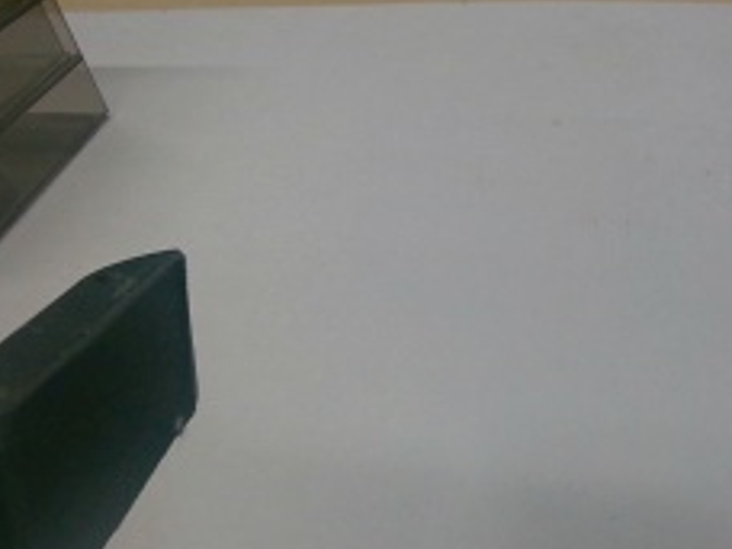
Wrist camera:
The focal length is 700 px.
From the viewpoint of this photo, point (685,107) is 29.8 centimetres away.
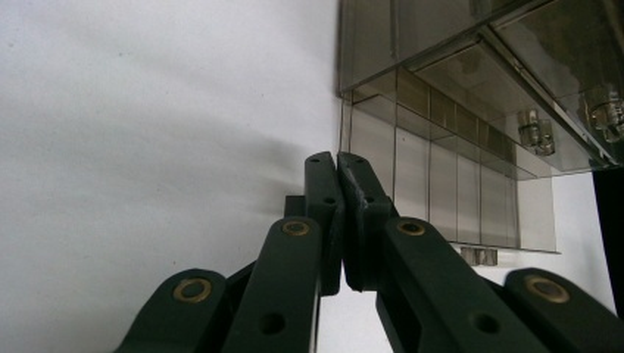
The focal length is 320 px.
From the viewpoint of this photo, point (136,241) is 9.7 centimetres away.
